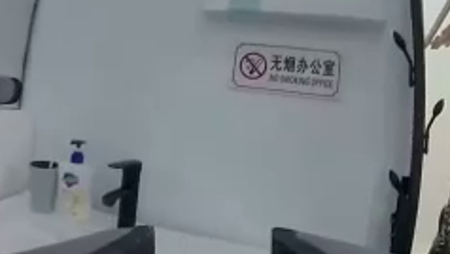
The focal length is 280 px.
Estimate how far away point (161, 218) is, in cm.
66.8
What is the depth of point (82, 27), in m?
0.79
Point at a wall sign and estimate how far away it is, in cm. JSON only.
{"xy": [292, 71], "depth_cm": 64.6}
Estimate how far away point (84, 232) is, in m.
0.57
